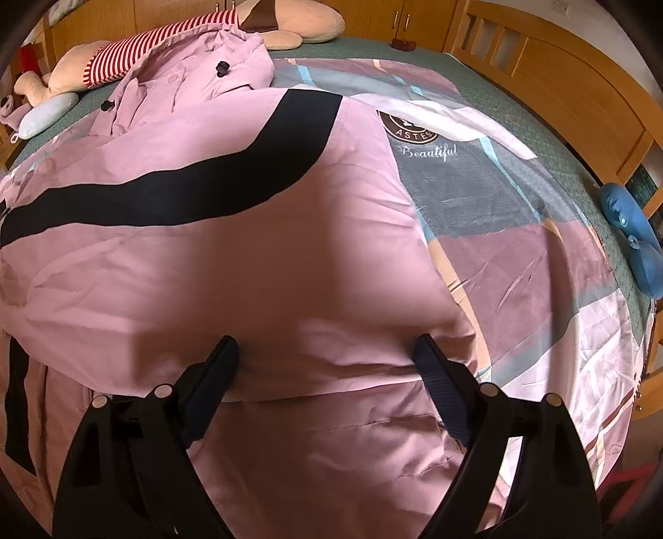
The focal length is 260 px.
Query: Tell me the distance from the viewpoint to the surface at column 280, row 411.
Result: The depth is 3.6 inches.
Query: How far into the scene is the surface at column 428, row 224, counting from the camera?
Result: Looks like 7.6 inches.
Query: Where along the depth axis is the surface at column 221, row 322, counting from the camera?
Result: 4.2 inches from the camera.
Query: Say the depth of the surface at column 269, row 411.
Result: About 3.6 inches.
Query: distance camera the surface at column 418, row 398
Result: Approximately 3.8 inches.
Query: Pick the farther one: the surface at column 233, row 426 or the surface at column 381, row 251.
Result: My answer is the surface at column 381, row 251.
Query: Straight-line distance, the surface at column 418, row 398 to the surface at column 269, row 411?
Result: Roughly 2.5 inches.
